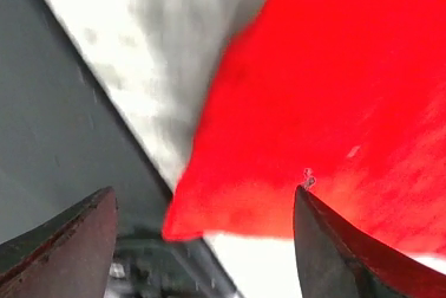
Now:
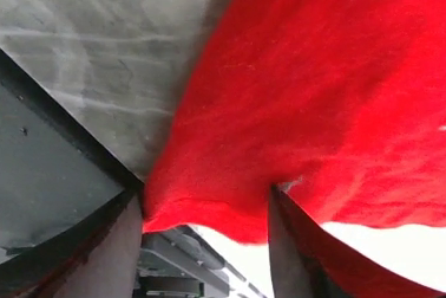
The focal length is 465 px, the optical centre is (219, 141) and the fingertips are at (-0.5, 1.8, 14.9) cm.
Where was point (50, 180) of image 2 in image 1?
[103, 168]
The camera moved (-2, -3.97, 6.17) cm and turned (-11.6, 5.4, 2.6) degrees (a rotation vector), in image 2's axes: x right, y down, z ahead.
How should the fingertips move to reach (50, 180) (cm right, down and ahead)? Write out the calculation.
Same point in image 1: (103, 168)
Lens distortion: small
With the camera's turn undone = (103, 168) rotated by (11.6, -5.4, -2.6) degrees = (53, 79)
Shift in y = 79 - 180 = -101 px
Pixels from centre = 79 - 141 = -62 px
Depth = (focal length × move down - pixels from centre × move ahead) / shift = (465 × (-3.97) - (-62) × 6.17) / (-101) = (-1846.05 - (-382.54)) / (-101) = -1463.51 / (-101) = 14.5 cm
Right of the camera = (x - centre x) × depth / focal length = (50 - 219) × 14.5 / 465 = -5.3 cm
Down from the camera = (y - centre y) × depth / focal length = (180 - 141) × 14.5 / 465 = 1.2 cm
From the fingertips = (right, down, depth) - fingertips = (-5.3, 1.2, 14.5) - (-0.5, 1.8, 14.9) = (-4.8, -0.6, -0.4) cm
If I closed now, would that point be between the fingertips? maybe
